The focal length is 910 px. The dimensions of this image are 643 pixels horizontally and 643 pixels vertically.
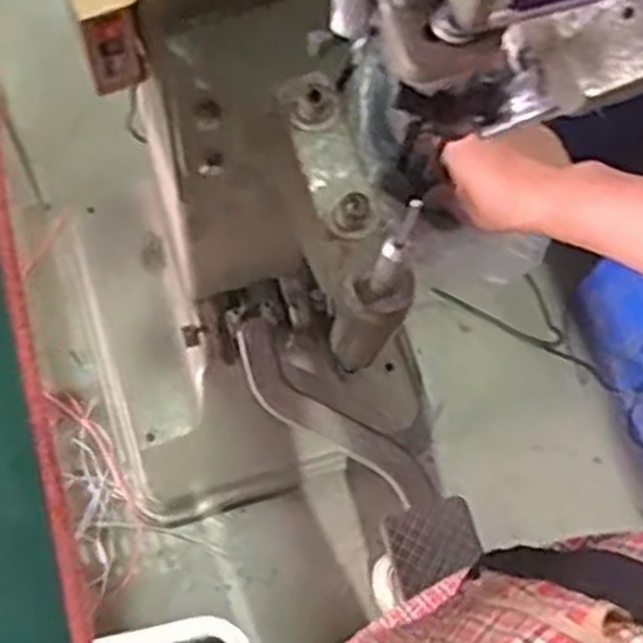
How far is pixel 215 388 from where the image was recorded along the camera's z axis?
1.318 m

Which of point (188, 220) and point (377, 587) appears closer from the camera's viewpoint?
point (188, 220)

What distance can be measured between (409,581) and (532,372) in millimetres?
443

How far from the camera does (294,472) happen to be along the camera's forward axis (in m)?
1.379

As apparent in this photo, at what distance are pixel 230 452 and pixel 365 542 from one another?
0.805 ft

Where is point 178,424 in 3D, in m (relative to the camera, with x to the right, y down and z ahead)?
(-0.211, 0.152, 1.321)

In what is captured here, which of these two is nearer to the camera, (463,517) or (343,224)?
(343,224)

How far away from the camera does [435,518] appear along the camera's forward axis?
125.5cm

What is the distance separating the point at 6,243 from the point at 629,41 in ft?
1.202

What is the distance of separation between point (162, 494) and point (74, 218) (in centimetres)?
45.8

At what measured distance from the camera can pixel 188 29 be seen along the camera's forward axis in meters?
0.649

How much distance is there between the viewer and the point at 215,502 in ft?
4.404

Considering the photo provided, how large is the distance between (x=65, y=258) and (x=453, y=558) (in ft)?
2.470

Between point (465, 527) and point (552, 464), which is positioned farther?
point (552, 464)

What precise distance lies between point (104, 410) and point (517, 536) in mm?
659

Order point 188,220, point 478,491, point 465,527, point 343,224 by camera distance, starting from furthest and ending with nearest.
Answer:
1. point 478,491
2. point 465,527
3. point 188,220
4. point 343,224

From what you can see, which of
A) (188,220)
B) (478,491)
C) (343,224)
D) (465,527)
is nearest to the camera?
(343,224)

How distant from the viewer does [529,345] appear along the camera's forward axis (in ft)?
4.917

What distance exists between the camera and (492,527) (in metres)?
1.409

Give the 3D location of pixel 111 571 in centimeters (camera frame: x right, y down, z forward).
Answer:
(-31.2, 37.2, 132.5)

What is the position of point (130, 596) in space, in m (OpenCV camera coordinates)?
(-0.282, 0.407, 1.318)

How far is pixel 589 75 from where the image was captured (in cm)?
32.0

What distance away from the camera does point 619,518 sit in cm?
142.6
